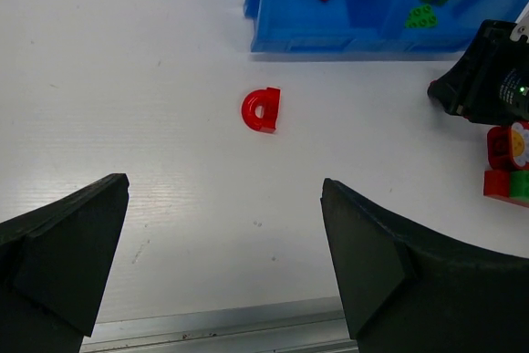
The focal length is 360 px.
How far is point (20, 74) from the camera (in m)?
0.38
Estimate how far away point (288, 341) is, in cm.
36.8
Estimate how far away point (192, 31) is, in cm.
42.3
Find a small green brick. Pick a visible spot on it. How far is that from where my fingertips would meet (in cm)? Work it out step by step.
Where the fingertips would meet: at (222, 184), depth ≈ 14.9 cm
Small green brick: at (520, 178), depth ≈ 40.9 cm
Ahead = object depth - fingertip depth = 40.9 - 14.9 = 26.0 cm
Right of the fingertips ≈ 33.3 cm
Down from the fingertips ≈ 2.2 cm
Total distance = sqrt(ahead^2 + right^2 + down^2) = sqrt(26.0^2 + 33.3^2 + 2.2^2) = 42.3 cm
